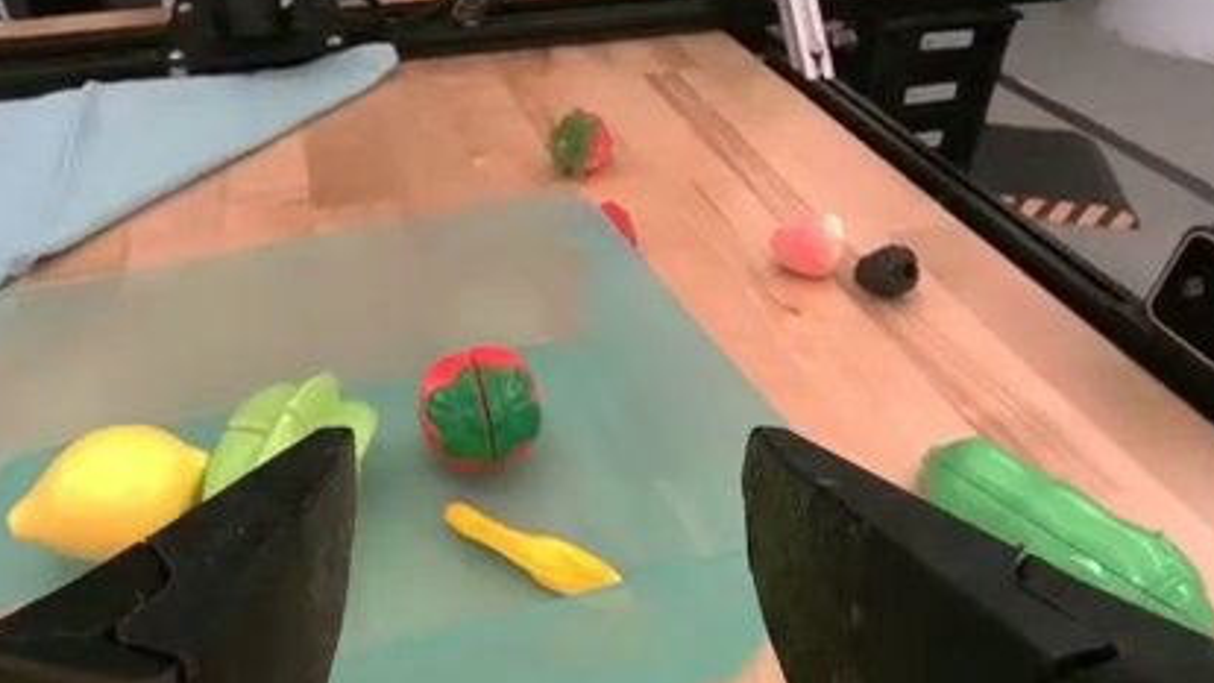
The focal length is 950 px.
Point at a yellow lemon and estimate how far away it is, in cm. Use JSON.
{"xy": [118, 485], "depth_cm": 29.5}
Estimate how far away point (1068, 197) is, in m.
2.212
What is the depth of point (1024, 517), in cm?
29.0
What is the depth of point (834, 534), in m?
0.083
